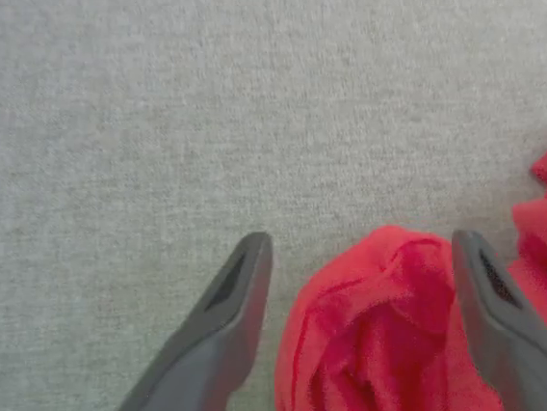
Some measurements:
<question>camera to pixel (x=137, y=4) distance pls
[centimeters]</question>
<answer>17.6</answer>
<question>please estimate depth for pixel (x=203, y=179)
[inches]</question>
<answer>5.9</answer>
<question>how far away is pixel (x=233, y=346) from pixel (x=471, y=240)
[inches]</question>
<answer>2.1</answer>
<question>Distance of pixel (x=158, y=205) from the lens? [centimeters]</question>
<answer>14.6</answer>
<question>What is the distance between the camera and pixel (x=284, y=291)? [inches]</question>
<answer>5.4</answer>
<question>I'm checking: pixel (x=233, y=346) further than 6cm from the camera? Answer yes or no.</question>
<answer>yes</answer>
